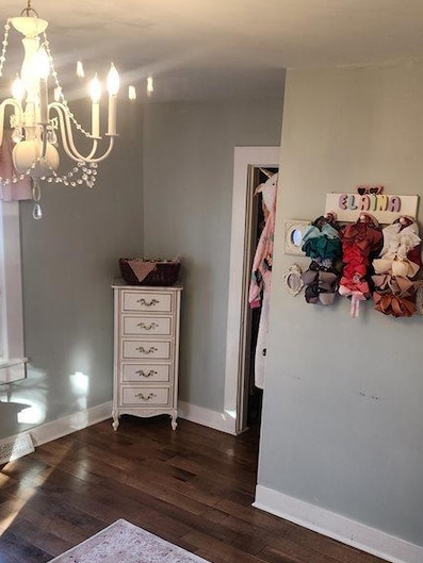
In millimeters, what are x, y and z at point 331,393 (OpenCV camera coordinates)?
(640, 597, 3029)

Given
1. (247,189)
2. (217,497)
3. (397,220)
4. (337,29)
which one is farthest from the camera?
(247,189)

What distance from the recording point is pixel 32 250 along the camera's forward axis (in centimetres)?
388

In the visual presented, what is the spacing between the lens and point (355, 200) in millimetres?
2876

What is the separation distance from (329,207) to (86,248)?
2.00 meters

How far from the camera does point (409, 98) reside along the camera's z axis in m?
2.71

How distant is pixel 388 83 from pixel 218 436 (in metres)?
2.76

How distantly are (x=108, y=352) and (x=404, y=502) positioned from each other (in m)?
2.56

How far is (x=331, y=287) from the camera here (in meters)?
2.90

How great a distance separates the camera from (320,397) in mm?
3073

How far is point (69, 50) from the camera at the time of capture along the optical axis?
2.76 meters

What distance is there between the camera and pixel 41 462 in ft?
12.4

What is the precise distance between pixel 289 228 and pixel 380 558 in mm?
1789

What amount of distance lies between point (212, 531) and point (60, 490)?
100cm

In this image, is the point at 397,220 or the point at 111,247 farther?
the point at 111,247

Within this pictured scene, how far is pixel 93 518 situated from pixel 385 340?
187 cm

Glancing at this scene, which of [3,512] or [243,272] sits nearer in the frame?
[3,512]

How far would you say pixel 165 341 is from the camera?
436cm

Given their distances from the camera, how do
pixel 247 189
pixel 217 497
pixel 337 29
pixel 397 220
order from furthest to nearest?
pixel 247 189 → pixel 217 497 → pixel 397 220 → pixel 337 29

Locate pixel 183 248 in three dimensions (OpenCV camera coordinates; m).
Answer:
(-0.22, -0.25, 4.53)

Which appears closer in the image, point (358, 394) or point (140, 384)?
point (358, 394)

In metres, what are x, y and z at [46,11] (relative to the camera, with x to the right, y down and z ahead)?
(-0.60, -0.97, 2.17)

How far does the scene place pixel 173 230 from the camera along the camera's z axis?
457 cm
